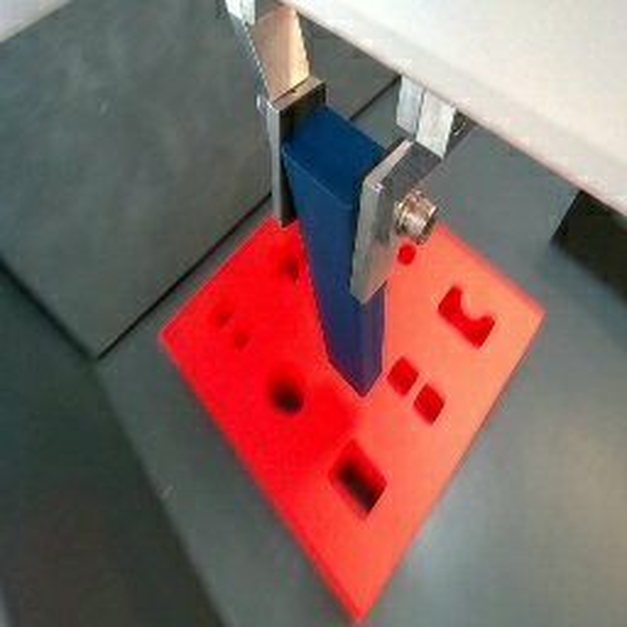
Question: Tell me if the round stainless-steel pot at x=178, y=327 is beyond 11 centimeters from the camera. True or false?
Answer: Round stainless-steel pot not visible

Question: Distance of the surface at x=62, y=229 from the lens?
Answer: About 34.9 centimeters

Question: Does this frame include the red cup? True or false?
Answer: False

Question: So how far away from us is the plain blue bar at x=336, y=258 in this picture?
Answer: About 15.8 centimeters

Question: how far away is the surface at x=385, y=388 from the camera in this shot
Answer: About 29.8 centimeters

